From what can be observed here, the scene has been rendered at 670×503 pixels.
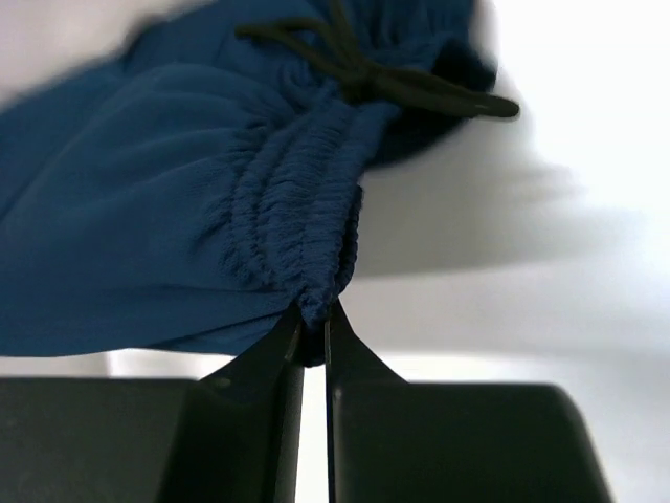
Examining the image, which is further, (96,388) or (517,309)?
(517,309)

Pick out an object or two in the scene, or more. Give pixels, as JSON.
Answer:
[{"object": "thin dark drawstring", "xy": [398, 84]}]

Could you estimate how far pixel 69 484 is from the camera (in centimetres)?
2.9

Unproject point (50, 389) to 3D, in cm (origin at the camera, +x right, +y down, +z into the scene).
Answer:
(-2.3, 1.1, 3.3)

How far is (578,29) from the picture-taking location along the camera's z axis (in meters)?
0.286

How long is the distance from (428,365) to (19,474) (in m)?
0.386

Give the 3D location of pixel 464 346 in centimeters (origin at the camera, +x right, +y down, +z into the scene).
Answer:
(11.5, 7.9, 36.6)

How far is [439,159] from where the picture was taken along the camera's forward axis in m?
0.357

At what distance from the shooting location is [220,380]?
75 millimetres

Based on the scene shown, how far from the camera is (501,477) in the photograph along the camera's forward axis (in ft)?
0.095

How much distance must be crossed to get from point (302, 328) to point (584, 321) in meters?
0.278

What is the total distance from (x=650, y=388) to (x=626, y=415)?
2.8 cm

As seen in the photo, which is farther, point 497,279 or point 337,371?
point 497,279

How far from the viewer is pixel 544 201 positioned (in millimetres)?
313

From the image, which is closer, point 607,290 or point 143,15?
point 607,290

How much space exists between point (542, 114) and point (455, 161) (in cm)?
7.3

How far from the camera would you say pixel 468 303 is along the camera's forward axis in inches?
14.12

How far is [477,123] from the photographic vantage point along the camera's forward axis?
0.333 metres
